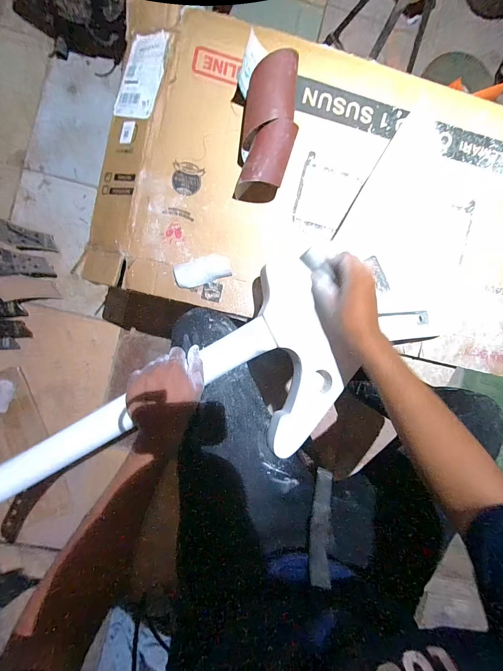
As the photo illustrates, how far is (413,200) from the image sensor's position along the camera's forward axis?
1.885 ft

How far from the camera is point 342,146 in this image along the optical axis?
1.838 feet

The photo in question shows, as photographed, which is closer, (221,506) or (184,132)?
(221,506)

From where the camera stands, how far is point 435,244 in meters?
0.590

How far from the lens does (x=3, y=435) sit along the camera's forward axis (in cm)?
88.9

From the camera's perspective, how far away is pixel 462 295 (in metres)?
0.602

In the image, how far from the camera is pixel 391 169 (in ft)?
1.852

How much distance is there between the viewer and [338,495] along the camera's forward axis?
45.9 centimetres

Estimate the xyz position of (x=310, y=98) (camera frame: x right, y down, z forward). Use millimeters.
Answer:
(109, -441, 544)

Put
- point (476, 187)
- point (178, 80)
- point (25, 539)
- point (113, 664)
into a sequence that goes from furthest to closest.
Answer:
point (25, 539)
point (476, 187)
point (178, 80)
point (113, 664)

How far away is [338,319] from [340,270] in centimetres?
6.9

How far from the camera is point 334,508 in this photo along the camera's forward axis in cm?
44.8

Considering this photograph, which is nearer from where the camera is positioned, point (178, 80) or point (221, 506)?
point (221, 506)

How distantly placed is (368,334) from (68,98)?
3.711 ft

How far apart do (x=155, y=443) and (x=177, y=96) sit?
1.940ft

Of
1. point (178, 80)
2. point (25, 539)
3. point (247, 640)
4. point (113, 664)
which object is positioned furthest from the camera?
point (25, 539)

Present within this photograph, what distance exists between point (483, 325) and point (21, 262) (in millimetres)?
1186

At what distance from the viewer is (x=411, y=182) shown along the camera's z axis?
0.570m

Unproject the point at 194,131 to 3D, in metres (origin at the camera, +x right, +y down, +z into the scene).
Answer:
(-0.105, -0.376, 0.538)

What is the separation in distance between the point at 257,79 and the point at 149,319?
679 mm

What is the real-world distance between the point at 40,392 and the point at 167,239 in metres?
0.722

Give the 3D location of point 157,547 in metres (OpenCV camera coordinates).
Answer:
(-0.112, 0.252, 0.347)

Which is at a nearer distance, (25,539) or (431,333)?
(431,333)
